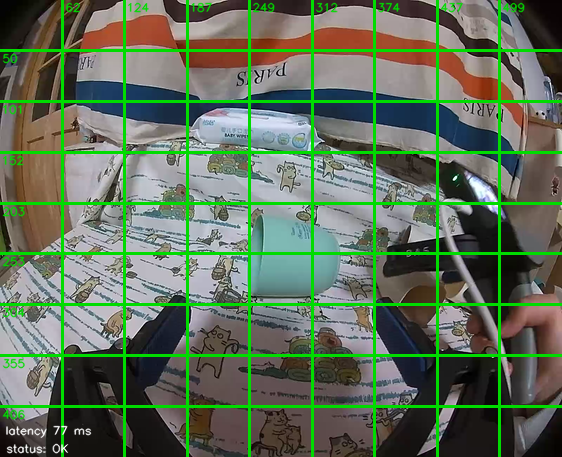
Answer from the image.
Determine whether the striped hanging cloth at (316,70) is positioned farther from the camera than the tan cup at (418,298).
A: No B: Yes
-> B
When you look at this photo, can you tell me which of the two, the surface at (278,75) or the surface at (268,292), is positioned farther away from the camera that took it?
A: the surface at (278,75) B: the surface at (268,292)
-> A
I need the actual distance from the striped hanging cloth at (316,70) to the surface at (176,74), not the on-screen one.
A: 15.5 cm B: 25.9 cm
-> B
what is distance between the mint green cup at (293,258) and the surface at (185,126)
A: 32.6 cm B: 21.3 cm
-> A
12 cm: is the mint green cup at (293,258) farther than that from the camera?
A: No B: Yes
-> B
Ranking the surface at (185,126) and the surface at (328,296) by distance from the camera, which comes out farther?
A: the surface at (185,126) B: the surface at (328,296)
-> A
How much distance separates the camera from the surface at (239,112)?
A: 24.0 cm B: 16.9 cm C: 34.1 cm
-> C
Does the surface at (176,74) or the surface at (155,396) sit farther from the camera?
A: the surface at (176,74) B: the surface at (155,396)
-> A
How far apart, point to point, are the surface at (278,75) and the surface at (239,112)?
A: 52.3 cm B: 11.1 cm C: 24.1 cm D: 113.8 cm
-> B
